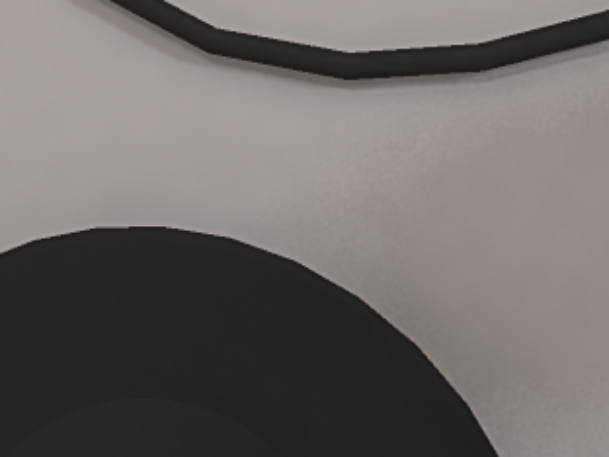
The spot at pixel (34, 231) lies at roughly 18.3 centimetres from the camera.
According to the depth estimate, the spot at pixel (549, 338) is 16.8 centimetres from the camera.
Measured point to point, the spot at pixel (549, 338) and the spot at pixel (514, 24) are 6.1 centimetres apart.
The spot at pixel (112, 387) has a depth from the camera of 17.1 centimetres.
